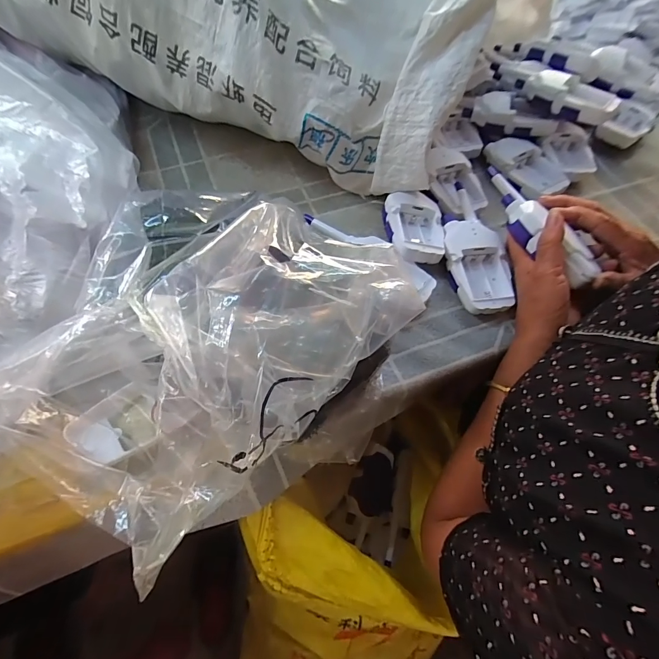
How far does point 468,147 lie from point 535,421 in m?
0.37

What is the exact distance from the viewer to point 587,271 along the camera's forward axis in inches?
13.49

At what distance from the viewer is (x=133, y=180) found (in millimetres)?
397

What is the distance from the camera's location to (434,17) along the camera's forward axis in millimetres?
350

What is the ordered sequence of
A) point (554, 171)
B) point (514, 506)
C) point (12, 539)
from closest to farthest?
point (514, 506) < point (12, 539) < point (554, 171)

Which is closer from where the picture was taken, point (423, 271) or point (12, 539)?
point (12, 539)

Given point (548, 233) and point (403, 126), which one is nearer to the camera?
point (548, 233)

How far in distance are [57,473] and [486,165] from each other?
1.797ft

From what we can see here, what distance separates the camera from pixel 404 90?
37.1 centimetres

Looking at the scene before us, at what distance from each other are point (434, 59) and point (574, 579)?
421mm

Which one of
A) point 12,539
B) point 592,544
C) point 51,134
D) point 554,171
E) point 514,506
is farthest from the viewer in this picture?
point 554,171

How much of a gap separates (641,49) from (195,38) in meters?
0.62

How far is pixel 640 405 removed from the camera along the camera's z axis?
20.1 centimetres

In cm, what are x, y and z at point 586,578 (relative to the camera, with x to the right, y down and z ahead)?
(11.4, 11.0, 16.5)

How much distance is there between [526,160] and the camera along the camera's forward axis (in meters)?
0.47

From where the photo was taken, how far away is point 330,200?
18.59 inches

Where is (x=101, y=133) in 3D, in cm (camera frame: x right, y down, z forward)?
(-23.4, -20.1, 38.4)

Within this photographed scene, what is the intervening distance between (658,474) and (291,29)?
46.5 cm

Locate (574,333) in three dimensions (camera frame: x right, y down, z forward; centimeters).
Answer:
(19.6, 0.3, 29.9)

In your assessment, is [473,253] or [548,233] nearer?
[548,233]

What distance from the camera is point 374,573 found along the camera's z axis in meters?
0.36

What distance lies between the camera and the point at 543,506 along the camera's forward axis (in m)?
0.21

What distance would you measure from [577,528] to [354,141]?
40.5cm
